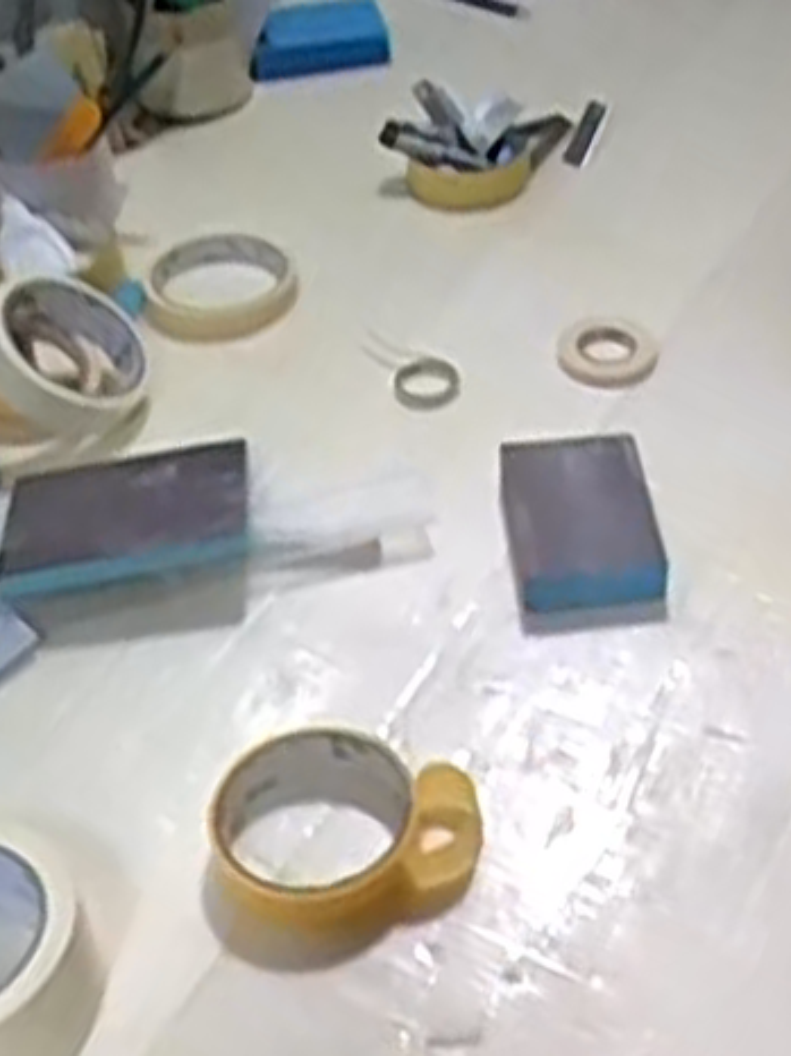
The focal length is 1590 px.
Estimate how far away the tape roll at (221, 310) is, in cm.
94.3
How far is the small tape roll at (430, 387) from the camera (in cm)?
87.1
